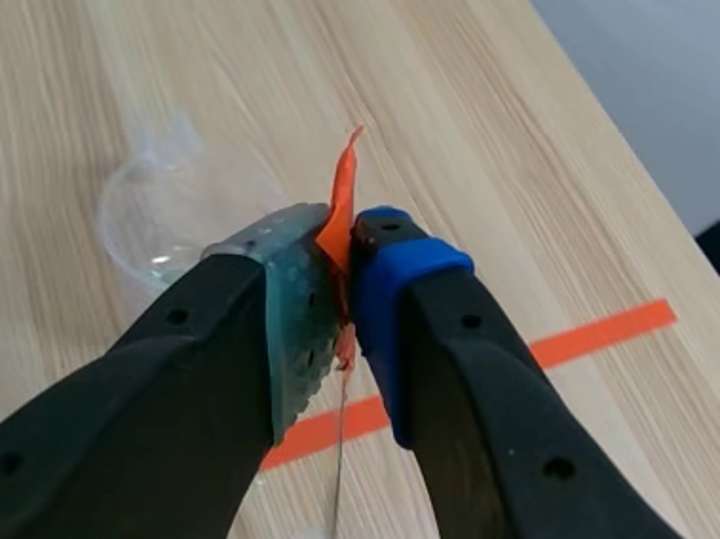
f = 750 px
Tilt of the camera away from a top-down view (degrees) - 33 degrees
